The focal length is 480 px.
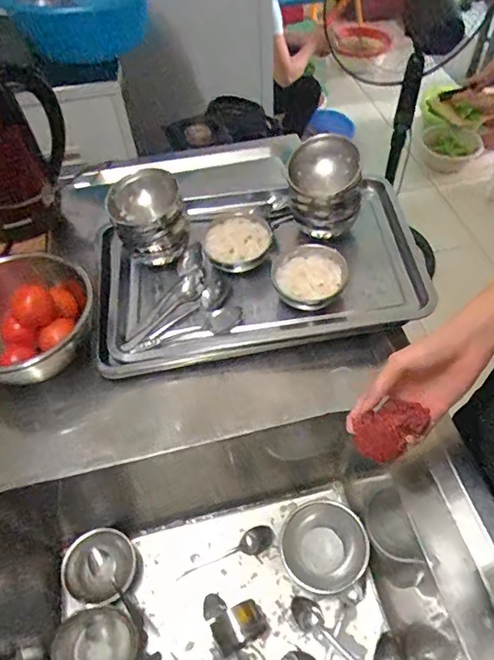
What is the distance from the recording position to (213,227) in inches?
31.60

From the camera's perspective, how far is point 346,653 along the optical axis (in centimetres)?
71.0

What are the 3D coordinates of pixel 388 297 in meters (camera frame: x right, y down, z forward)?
(0.212, -0.049, 0.717)

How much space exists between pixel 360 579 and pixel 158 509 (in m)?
0.355

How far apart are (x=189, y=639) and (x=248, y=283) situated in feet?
1.816

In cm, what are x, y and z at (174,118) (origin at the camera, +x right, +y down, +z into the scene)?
(-20.1, -59.0, 137.9)

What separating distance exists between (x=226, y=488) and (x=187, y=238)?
44.2 centimetres

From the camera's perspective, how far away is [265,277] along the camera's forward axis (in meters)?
0.764

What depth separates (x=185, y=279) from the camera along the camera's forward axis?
76.5 centimetres

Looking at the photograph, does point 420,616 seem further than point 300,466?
No

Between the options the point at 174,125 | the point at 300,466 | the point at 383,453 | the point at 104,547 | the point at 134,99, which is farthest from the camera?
the point at 174,125

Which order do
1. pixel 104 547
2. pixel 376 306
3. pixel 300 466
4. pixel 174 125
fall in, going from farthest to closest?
pixel 174 125 → pixel 300 466 → pixel 104 547 → pixel 376 306

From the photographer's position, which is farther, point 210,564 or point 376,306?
point 210,564

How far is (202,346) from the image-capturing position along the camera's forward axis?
0.699 m

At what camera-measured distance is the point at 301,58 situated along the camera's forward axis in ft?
7.096

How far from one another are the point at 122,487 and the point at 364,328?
19.30 inches

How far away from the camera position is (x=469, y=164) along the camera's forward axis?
2.431 metres

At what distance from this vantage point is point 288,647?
2.360ft

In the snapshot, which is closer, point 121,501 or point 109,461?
point 109,461

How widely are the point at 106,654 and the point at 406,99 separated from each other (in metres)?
1.552

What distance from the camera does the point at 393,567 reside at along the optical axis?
2.527 ft

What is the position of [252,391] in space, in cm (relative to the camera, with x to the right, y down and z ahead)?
(0.8, 9.1, 70.5)

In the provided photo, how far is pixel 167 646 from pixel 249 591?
0.478 ft
